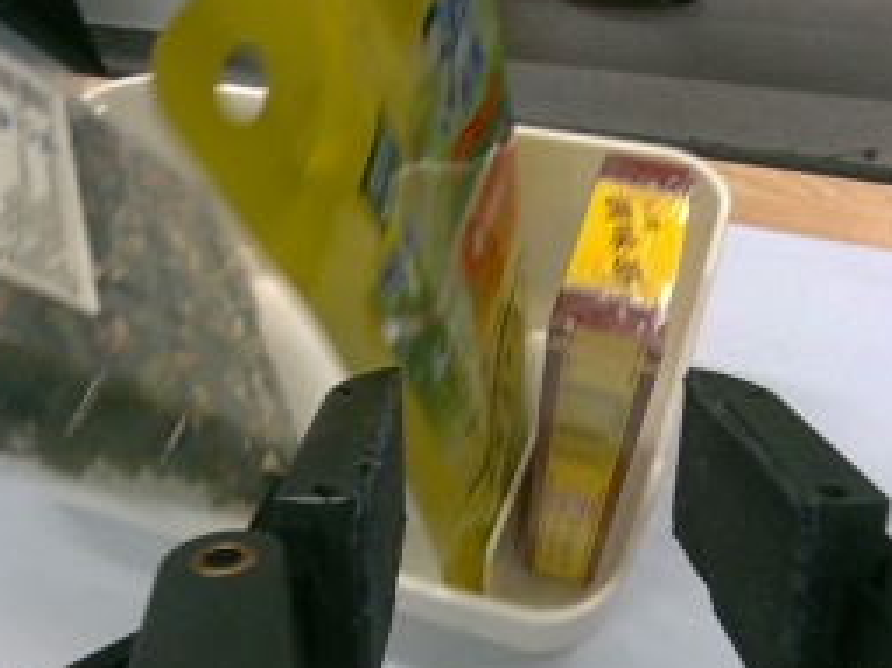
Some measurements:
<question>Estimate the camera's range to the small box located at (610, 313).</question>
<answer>Roughly 15.6 cm</answer>
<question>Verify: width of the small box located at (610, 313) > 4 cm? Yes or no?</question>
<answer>No</answer>
